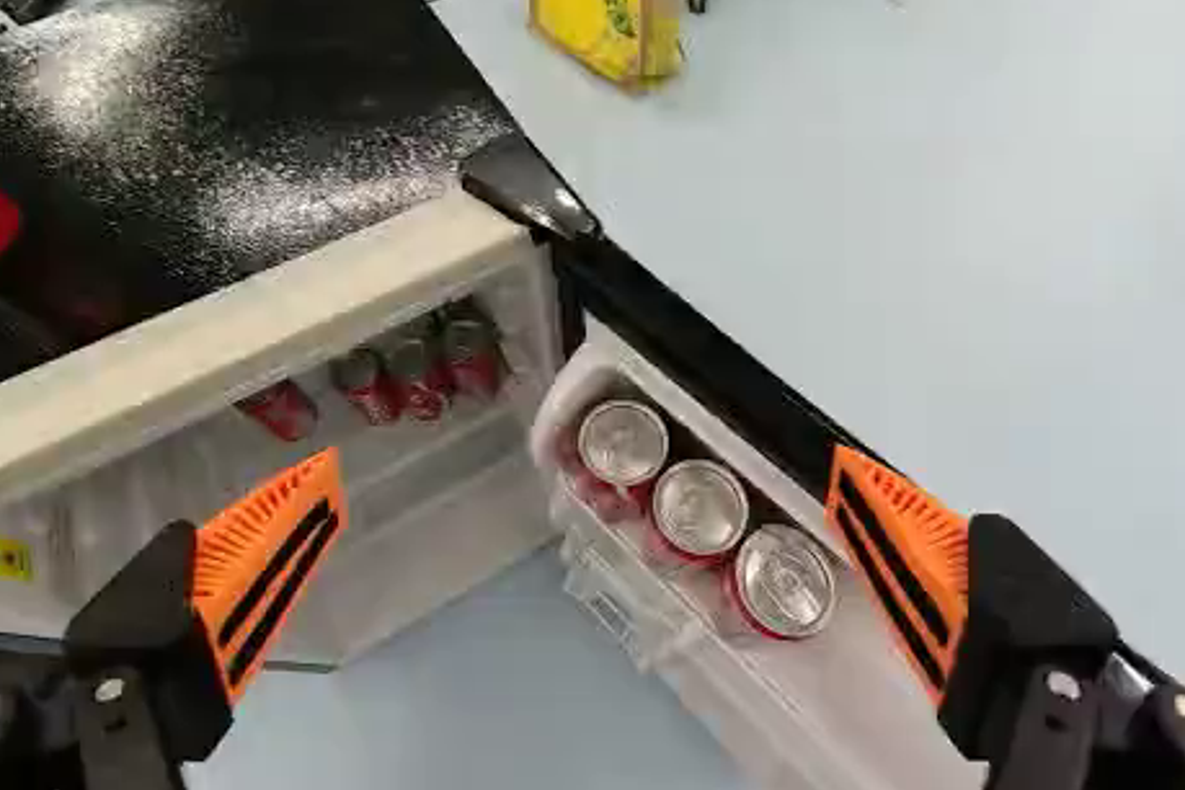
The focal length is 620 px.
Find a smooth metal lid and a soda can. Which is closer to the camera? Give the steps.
Smooth metal lid: at (780, 571), depth ~ 32.3 cm
Soda can: at (471, 352), depth ~ 64.2 cm
Comparison: 32.3 < 64.2
Closer to the camera: smooth metal lid
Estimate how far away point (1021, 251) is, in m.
1.324
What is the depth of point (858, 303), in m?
1.269
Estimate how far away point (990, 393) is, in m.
1.161
